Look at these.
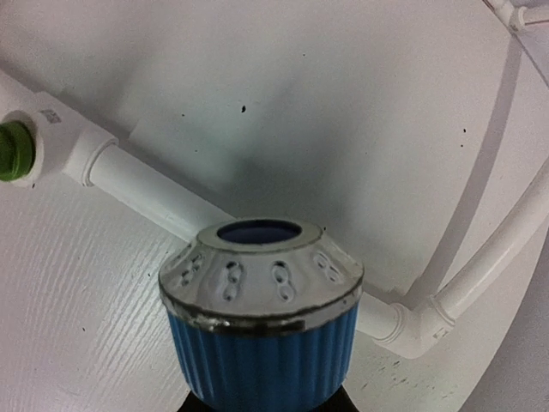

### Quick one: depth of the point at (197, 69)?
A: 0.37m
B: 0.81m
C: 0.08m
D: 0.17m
D

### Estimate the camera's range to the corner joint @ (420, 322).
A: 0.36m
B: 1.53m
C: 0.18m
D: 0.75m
C

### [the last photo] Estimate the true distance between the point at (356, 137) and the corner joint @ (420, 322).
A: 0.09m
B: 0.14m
B

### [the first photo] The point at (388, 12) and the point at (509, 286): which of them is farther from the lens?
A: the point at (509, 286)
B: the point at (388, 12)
A

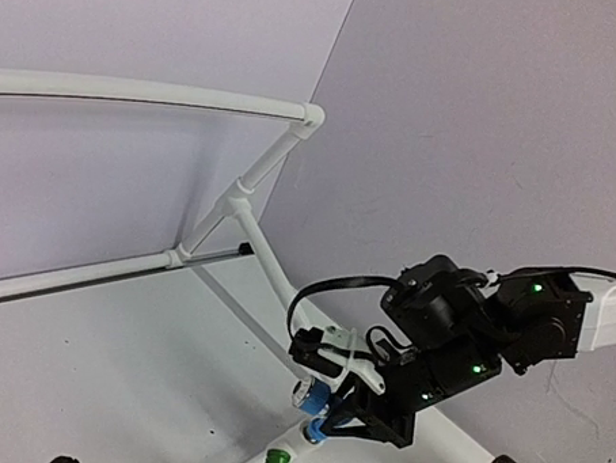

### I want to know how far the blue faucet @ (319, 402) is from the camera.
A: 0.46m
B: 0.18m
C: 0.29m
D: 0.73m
A

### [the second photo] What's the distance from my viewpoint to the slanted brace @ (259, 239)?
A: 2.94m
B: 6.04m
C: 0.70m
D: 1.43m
C

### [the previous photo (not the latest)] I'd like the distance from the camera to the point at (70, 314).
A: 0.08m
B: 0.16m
B

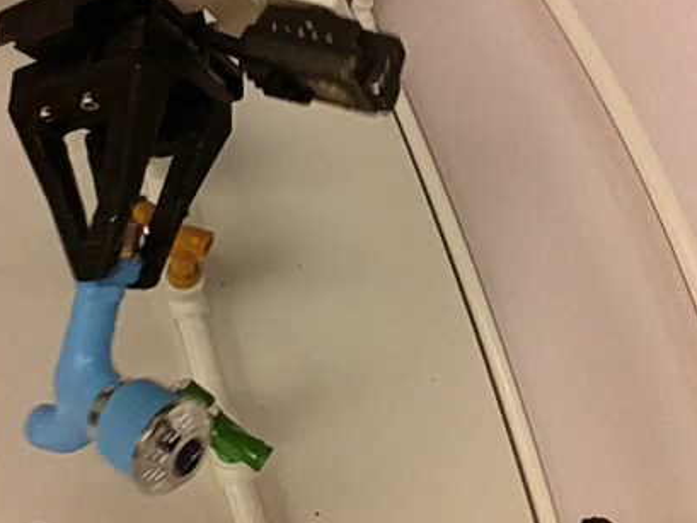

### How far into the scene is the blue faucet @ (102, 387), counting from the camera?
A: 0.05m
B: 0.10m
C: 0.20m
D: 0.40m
C

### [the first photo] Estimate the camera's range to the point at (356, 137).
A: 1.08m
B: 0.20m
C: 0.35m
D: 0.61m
B

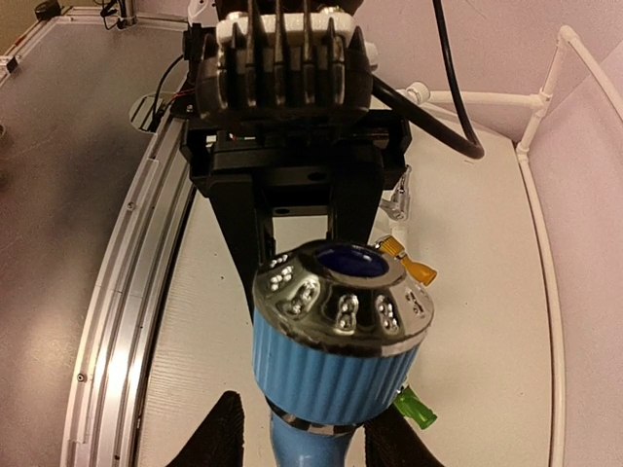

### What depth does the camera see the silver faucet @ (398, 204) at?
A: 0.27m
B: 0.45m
B

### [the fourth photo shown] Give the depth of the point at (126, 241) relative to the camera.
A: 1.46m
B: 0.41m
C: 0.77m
B

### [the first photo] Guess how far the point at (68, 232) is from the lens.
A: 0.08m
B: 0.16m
B

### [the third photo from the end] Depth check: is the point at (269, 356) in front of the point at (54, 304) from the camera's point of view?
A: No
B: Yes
A

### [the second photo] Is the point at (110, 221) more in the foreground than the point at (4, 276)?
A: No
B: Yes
A

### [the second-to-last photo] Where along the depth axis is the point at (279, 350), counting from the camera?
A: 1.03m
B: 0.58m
B

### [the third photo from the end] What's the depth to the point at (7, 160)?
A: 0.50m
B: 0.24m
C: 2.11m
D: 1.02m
A

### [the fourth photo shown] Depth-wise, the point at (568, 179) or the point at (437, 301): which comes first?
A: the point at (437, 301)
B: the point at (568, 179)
A

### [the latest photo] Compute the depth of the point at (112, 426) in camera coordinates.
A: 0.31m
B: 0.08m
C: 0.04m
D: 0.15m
A

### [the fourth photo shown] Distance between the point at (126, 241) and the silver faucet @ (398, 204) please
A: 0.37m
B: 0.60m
A

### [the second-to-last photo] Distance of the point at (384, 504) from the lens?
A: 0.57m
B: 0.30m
A

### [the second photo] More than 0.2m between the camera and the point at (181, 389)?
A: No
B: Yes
B

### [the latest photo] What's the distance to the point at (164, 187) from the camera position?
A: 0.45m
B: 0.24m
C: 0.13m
A

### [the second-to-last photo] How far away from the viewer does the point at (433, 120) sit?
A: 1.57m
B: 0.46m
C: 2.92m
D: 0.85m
D

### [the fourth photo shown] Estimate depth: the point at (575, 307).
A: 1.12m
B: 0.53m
B

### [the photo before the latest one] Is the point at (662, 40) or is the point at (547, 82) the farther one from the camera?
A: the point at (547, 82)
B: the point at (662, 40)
A

